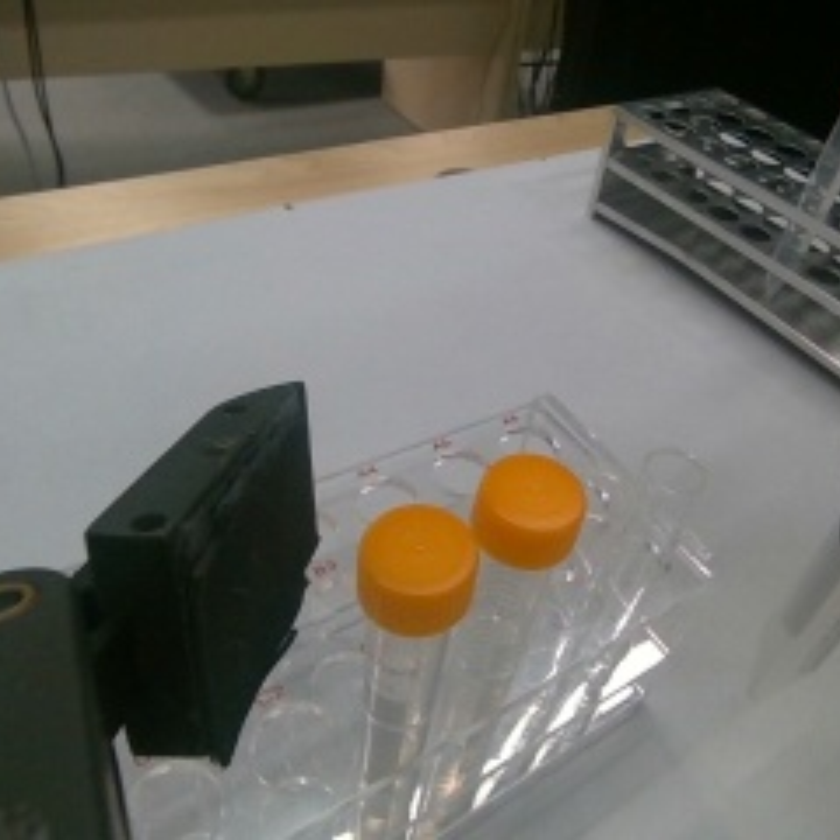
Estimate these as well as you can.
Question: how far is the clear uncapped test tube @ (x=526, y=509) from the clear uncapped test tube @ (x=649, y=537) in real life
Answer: 3 inches

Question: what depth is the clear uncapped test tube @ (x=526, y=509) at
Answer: 5 inches

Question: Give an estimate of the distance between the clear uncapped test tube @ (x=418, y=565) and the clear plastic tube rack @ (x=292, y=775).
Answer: 2 inches

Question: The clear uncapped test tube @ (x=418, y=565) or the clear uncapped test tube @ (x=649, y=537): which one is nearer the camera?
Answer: the clear uncapped test tube @ (x=418, y=565)

